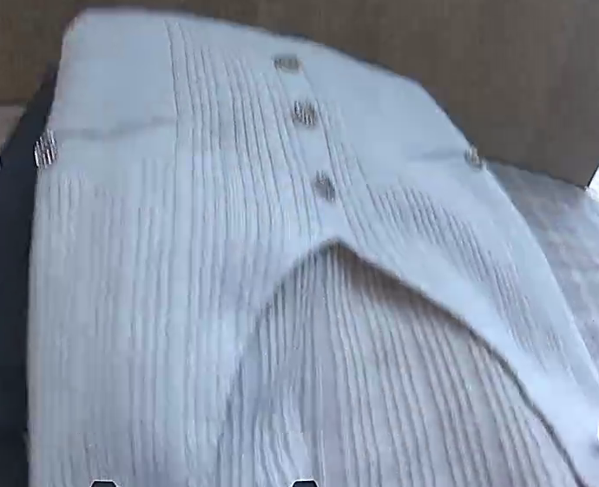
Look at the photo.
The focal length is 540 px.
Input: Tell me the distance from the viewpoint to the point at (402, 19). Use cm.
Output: 32.8 cm
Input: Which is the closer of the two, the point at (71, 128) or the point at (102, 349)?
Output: the point at (102, 349)
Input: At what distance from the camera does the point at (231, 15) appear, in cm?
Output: 29.9 cm
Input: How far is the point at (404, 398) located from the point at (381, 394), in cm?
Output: 0.8 cm
